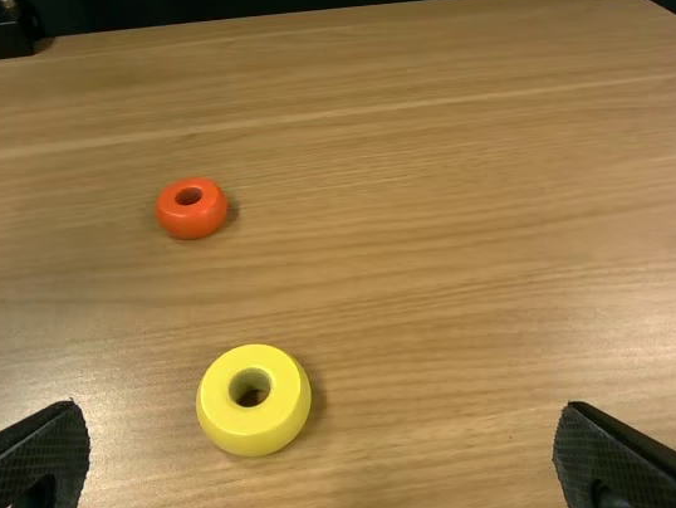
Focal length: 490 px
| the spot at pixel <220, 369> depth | 21.2 cm |
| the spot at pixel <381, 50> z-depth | 48.3 cm |
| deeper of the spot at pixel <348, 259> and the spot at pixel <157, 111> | the spot at pixel <157, 111> |
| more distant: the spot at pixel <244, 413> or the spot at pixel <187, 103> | the spot at pixel <187, 103> |
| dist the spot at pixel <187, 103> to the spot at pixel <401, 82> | 19.0 cm |
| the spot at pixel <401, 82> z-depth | 43.7 cm |
